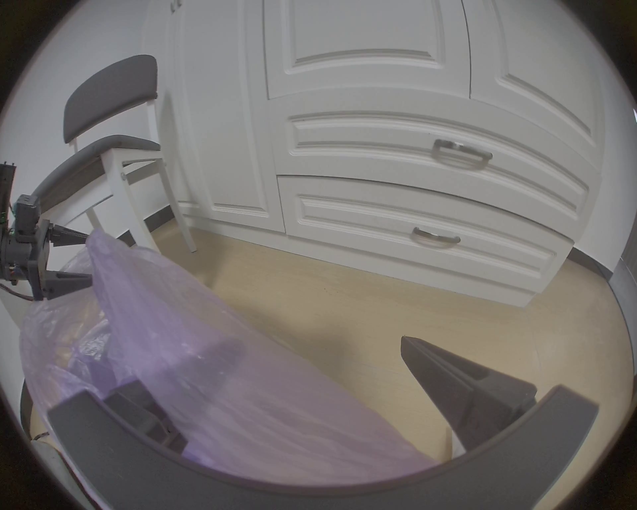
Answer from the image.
1. Estimate how far from the lens pixel (x=181, y=243) is. Use inches. Reply in plain English.
From where the picture was taken, pixel (x=181, y=243) is about 26.7 in away.
2. 4 in — is pixel (x=389, y=113) closer than that to the camera? Reply YES or NO.
NO
3. How far is pixel (x=177, y=138) from where the picture was taken, in inches? Reply in plain English.
The z-distance from the camera to pixel (x=177, y=138) is 17.9 in.
4. Need depth of pixel (x=408, y=184) from the camera. Use inches. Reply in plain English.
Relative to the camera, pixel (x=408, y=184) sits at a depth of 11.8 in.
